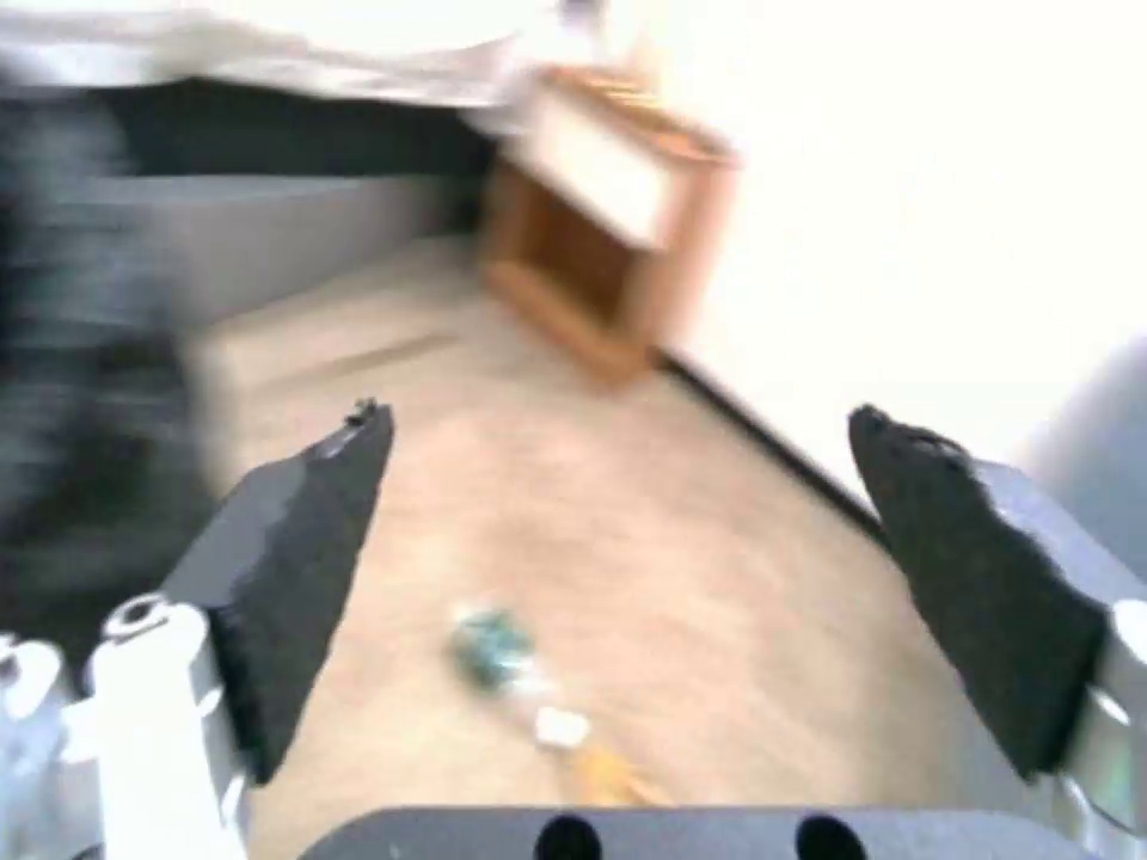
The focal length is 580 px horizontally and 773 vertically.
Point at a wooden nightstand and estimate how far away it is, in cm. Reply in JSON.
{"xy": [611, 192], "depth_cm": 121.3}
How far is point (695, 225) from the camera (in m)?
1.367
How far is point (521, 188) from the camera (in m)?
1.384
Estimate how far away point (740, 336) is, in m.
1.462
